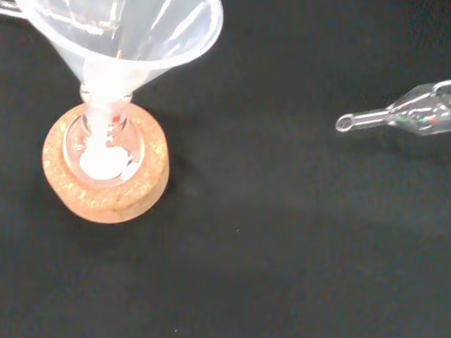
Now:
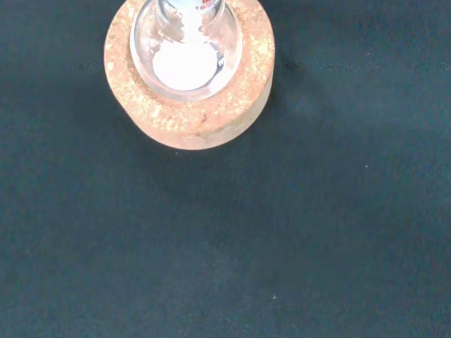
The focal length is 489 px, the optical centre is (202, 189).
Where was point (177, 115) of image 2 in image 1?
[98, 196]
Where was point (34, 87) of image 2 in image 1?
out of view
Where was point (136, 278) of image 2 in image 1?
[67, 325]
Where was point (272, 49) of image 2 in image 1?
[165, 150]
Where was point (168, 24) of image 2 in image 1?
[89, 135]
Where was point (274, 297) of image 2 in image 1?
[175, 331]
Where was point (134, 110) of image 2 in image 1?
[65, 194]
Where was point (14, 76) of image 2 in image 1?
out of view
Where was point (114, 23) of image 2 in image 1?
[50, 134]
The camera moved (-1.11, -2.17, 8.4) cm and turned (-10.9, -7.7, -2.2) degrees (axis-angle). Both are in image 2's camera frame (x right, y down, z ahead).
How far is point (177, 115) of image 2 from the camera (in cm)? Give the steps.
Same point in image 1: (98, 196)
Lens distortion: small
With the camera's turn undone = (98, 196) rotated by (10.9, 7.7, 2.2) degrees = (166, 100)
Shift in y = 100 − 115 = -15 px
Pixels from centre = 100 − 189 = -89 px
Depth = (focal length × move down − pixels from centre × move ahead) / shift = (489 × (-2.17) − (-89) × 8.4) / (-15) = (-1061.13 − (-747.6)) / (-15) = -313.53 / (-15) = 20.9 cm
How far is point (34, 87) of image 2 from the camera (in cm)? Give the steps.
Same point in image 1: out of view, so can't triangulate
Depth ≈ 25.8 cm
